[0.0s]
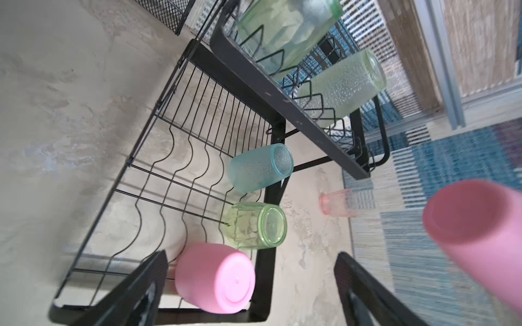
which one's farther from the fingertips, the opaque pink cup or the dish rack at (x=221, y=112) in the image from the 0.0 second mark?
The dish rack
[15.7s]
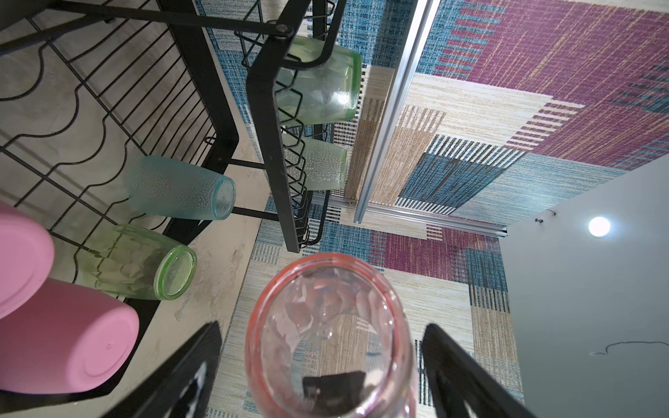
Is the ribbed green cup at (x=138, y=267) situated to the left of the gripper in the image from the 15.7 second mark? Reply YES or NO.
YES
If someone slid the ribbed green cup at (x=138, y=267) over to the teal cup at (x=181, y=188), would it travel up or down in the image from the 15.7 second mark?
Up
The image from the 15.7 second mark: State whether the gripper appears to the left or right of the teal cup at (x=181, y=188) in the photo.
Right
